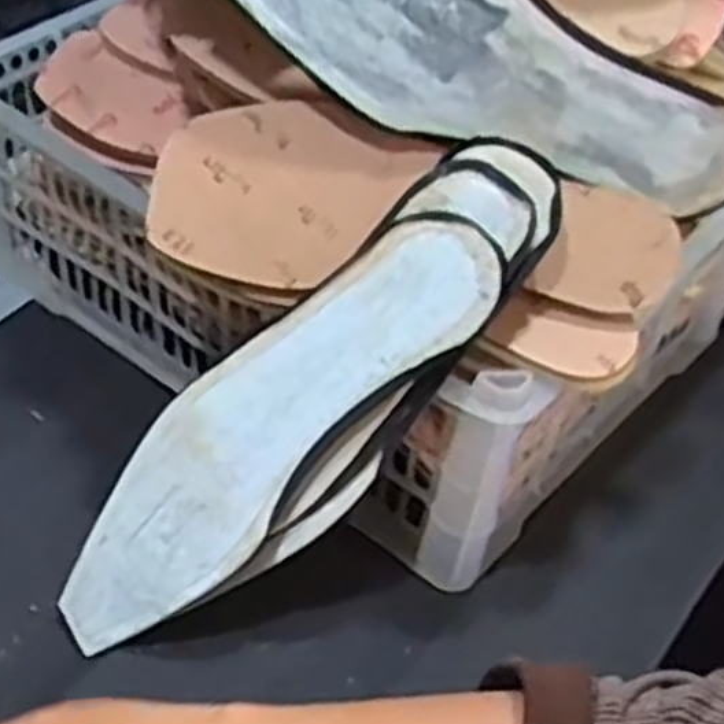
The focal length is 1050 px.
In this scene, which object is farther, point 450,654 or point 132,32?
point 132,32

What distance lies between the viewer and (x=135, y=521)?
54.5cm

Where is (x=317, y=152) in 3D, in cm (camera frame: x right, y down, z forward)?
(-2.3, -9.7, 52.0)

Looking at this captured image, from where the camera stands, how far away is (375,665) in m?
0.56

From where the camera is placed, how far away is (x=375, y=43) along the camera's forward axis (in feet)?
1.63

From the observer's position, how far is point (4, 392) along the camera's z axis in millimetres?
662

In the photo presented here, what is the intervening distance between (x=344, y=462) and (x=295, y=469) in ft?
0.08

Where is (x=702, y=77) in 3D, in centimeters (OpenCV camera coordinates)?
(17.4, -14.5, 61.4)

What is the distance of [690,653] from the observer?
132.1 cm

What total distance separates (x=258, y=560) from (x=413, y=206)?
0.18 meters

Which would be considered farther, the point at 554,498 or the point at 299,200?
the point at 554,498

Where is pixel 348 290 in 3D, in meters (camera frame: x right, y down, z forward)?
(-0.008, -0.032, 0.509)

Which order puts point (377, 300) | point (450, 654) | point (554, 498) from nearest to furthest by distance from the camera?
point (377, 300)
point (450, 654)
point (554, 498)

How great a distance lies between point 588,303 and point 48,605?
1.085 ft

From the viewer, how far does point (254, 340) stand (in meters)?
0.53

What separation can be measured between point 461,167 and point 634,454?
256 millimetres

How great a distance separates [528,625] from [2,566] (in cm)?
30.5

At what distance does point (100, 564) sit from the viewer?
21.71 inches

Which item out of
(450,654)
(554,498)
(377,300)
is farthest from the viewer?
(554,498)

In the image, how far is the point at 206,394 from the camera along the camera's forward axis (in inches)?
20.98

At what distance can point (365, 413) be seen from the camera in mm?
505

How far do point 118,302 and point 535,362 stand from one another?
305 mm

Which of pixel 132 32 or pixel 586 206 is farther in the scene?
pixel 132 32
